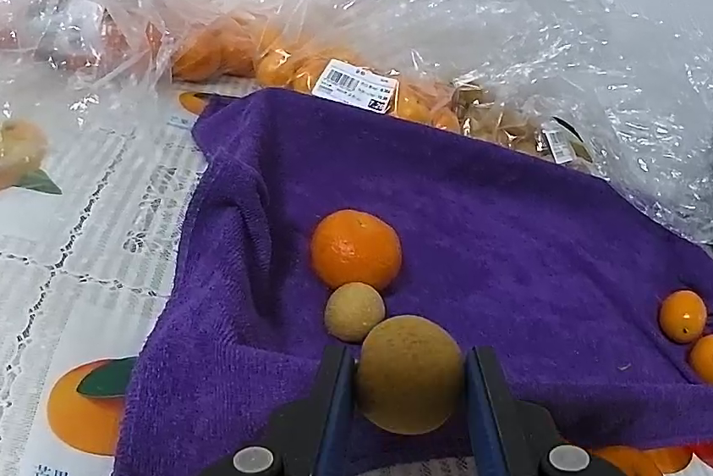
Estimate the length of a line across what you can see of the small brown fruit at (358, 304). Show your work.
Actual size: about 2.5 cm
Endpoints: (330, 334), (374, 289)
Size in pixels = sqrt((374 - 330)^2 + (334 - 289)^2) = 63 px
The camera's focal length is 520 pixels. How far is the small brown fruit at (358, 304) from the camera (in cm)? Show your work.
Distance = focal length * actual size / size in pixels = 520 * 2.5 / 63 = 20.6 cm
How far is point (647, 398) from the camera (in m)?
0.20
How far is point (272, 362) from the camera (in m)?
0.15
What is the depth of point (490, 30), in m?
0.43
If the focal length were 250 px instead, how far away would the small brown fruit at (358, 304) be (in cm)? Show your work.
Distance = focal length * actual size / size in pixels = 250 * 2.5 / 63 = 9.9 cm
